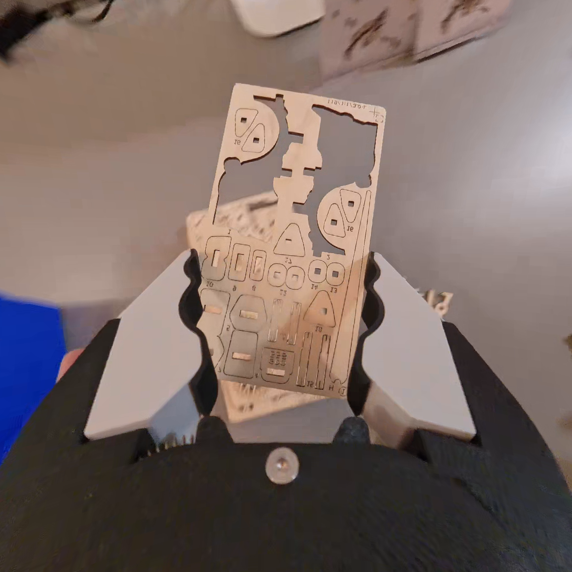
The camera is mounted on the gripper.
Judging by eye, the surface at (430, 402) is seven centimetres from the camera.
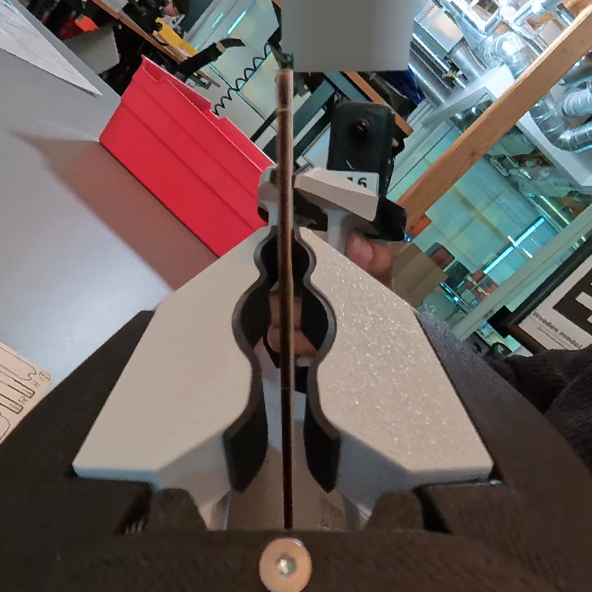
Judging by eye, the surface at (526, 316) is eighty-six centimetres from the camera.
